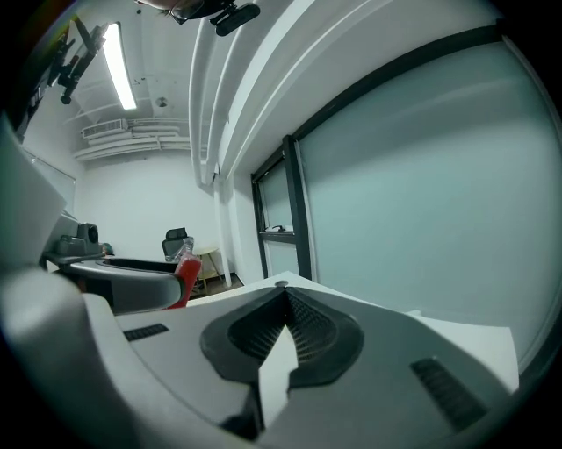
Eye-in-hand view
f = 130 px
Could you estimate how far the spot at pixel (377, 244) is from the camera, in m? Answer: About 0.646 meters
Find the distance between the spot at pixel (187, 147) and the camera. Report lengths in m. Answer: About 1.955 meters
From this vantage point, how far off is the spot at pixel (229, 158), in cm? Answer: About 163.5 centimeters
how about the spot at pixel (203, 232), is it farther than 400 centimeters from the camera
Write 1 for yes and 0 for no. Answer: 0
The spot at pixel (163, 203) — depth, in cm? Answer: About 193.9 centimeters
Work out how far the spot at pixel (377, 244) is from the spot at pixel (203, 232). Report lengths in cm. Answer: About 265.6 centimeters
